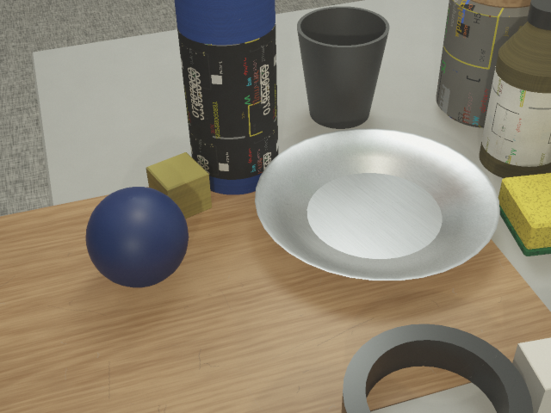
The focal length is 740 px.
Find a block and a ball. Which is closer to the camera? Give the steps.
Block: at (182, 183), depth ≈ 53.0 cm
Ball: at (137, 237), depth ≈ 45.4 cm
Comparison: 45.4 < 53.0
Closer to the camera: ball
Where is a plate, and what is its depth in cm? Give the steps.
Position in the image: (377, 204)
Endpoints: (256, 204), (498, 204)
Apparent size = 498 − 256 = 242 px
Physical size ≈ 17.3 cm
Depth = focal length × physical size ÷ apparent size = 740 × 17.3 ÷ 242 = 52.9 cm
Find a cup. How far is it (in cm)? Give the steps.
Position in the image: (341, 67)
Endpoints: (320, 123), (347, 7)
Apparent size = √((347 − 320)² + (123 − 7)²) = 119 px
Physical size ≈ 10.3 cm
Depth = focal length × physical size ÷ apparent size = 740 × 10.3 ÷ 119 = 64.1 cm
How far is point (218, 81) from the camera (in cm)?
51.0
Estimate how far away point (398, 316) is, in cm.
47.3
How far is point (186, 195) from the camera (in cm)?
53.8
